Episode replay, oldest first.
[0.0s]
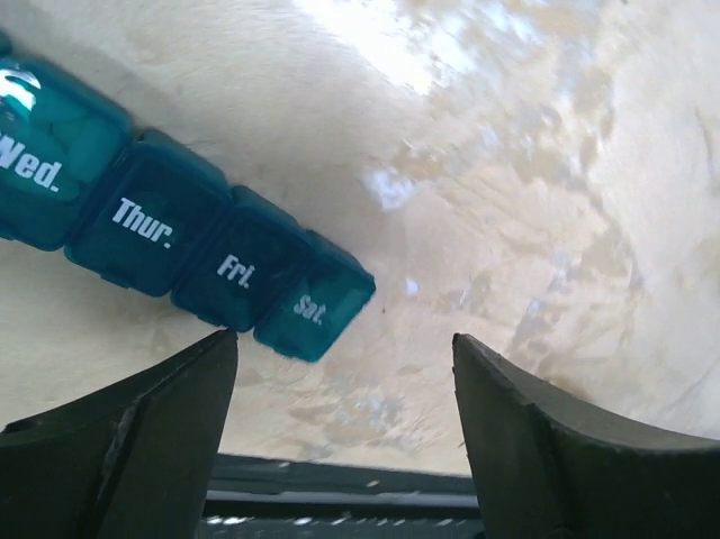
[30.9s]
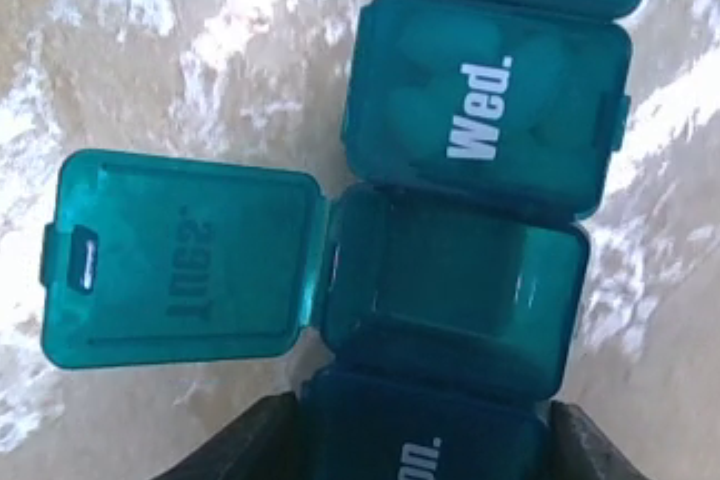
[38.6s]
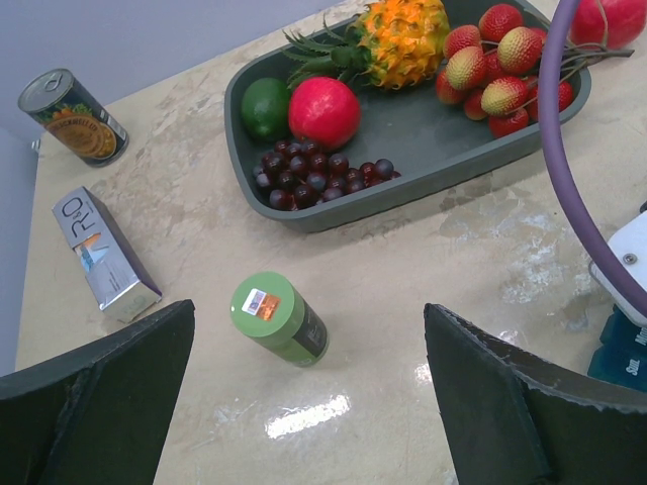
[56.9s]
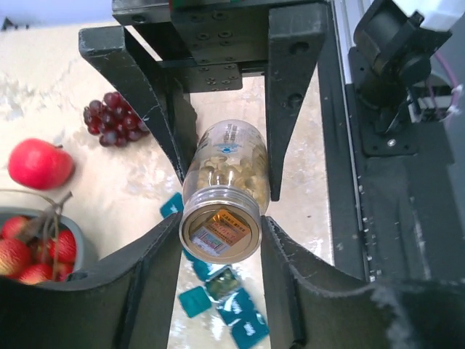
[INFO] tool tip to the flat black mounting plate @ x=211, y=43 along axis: 56 mm.
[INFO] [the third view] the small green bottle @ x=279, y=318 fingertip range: 128 mm.
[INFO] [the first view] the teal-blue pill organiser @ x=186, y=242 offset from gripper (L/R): Left by 43 mm.
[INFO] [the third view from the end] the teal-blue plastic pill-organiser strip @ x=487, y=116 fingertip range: 54 mm.
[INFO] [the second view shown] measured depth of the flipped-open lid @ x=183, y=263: 127 mm.
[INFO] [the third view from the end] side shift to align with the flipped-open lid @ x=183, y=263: Left by 34 mm.
